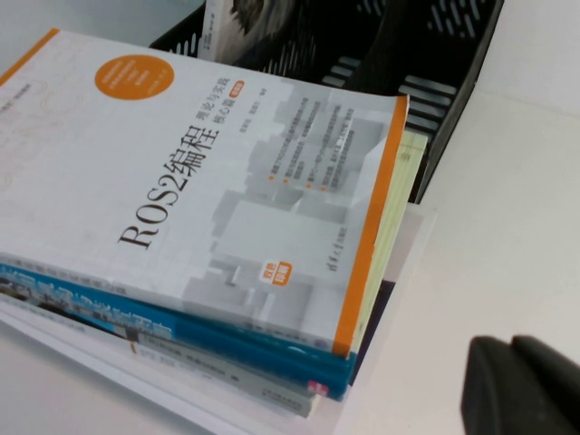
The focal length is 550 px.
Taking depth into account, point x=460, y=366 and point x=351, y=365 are 16.9cm apart.
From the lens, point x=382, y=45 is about 48.9cm away.
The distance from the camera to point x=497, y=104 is 59.6cm.
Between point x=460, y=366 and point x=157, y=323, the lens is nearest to point x=157, y=323.
